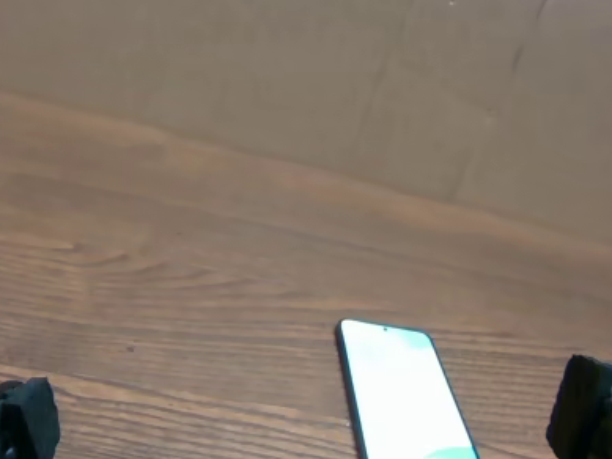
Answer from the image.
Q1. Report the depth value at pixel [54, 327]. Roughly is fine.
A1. 306 millimeters

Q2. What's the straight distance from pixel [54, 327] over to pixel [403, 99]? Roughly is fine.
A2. 454 millimeters

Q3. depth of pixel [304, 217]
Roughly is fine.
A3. 520 millimeters

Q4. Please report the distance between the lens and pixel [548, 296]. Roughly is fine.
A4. 533 millimeters

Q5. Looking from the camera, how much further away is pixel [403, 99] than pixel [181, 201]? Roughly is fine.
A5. 130 millimeters

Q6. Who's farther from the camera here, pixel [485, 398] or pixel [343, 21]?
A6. pixel [343, 21]

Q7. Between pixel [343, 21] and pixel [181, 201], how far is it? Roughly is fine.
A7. 269 millimeters

